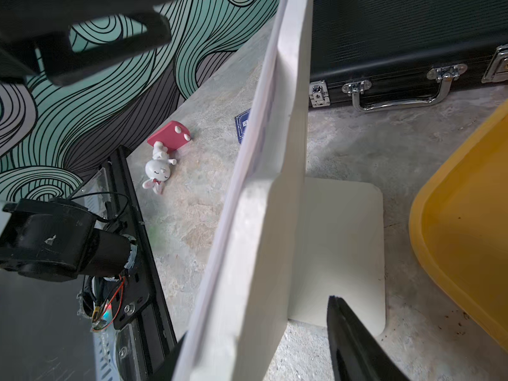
**Align with the yellow tray at (491, 212): left or right? Answer in JSON.**
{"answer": "right"}

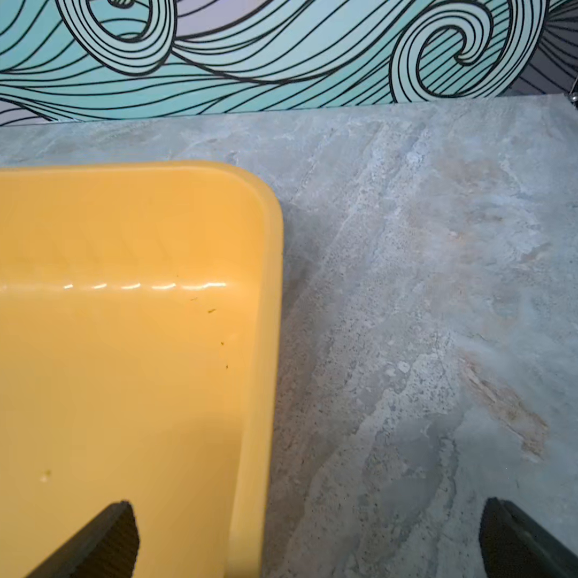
**Align with the yellow tray at (30, 324): left or right? Answer in JSON.**
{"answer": "left"}

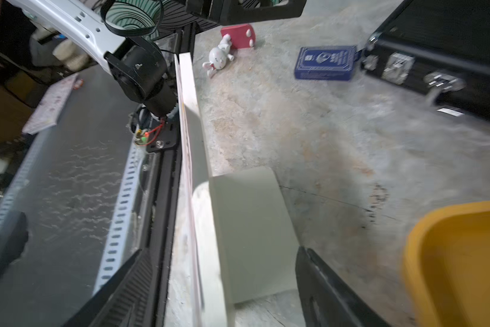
**Align with the yellow tray at (451, 254): left or right? Answer in JSON.**
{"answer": "right"}

